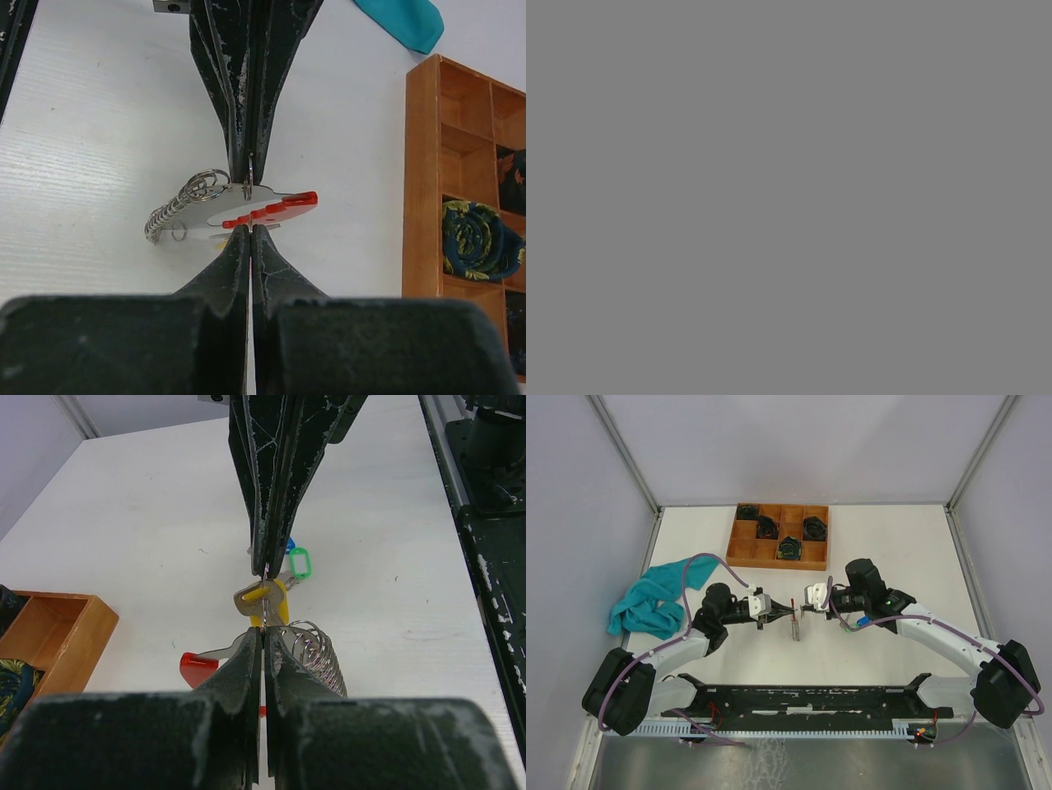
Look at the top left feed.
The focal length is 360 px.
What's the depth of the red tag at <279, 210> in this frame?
20.7 centimetres

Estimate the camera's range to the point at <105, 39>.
31.8 centimetres

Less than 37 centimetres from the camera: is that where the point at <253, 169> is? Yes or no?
yes

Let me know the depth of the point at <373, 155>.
40.6 centimetres

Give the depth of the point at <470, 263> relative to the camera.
37.1 centimetres

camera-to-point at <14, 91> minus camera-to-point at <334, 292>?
-7.0 centimetres

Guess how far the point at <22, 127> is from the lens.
27.8 centimetres

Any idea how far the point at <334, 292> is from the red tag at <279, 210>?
17.8 centimetres

